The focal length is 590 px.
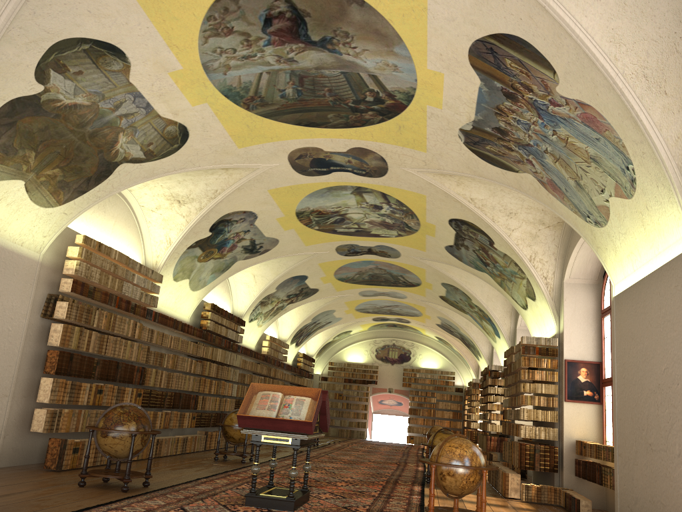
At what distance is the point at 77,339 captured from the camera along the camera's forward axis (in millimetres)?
12497

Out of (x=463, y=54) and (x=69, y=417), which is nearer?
(x=463, y=54)

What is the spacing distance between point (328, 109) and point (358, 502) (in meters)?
7.62

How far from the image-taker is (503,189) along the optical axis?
13.6m

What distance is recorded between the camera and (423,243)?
19434 millimetres

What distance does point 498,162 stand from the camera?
37.7ft

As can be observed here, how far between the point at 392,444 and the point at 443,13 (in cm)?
3028

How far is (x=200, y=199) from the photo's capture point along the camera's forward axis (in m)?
15.5

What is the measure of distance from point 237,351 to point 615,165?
17.2m

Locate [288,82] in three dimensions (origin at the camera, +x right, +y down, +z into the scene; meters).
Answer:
(-0.98, -3.46, 11.02)

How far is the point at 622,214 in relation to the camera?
9.07 metres

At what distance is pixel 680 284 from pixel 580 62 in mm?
3116

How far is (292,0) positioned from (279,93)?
2.72 m

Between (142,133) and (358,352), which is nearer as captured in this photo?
(142,133)

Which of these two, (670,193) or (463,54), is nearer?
(670,193)

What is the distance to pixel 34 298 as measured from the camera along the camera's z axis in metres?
12.0

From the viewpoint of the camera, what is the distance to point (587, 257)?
14053mm

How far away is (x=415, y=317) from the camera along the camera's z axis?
1350 inches

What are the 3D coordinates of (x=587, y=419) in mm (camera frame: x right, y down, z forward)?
(5784, 3565, 13879)

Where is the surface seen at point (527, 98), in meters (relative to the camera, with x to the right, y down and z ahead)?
(2.85, -2.58, 9.00)

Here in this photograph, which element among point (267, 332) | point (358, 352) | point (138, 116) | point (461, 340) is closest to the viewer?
point (138, 116)

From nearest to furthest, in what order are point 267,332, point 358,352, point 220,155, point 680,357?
point 680,357 → point 220,155 → point 267,332 → point 358,352

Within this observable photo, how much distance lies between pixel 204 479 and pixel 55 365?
3805 mm
